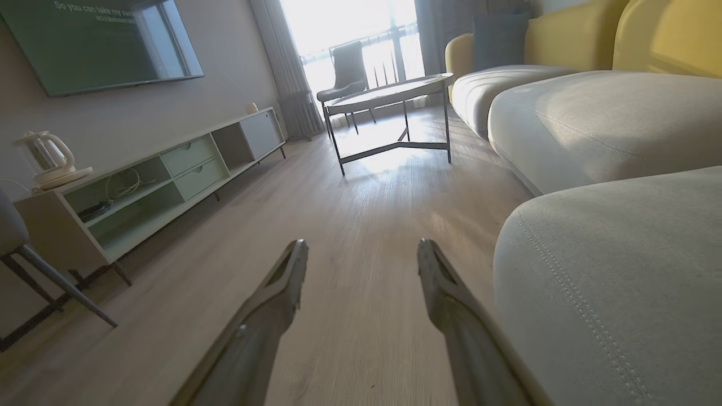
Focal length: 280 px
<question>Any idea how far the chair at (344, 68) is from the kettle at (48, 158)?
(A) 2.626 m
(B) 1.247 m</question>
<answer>A</answer>
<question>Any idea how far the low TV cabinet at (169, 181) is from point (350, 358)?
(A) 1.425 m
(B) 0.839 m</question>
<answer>A</answer>
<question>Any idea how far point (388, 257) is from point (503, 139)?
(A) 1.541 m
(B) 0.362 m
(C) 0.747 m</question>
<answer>C</answer>
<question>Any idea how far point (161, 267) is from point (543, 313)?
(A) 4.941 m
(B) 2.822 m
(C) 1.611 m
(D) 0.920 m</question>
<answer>C</answer>
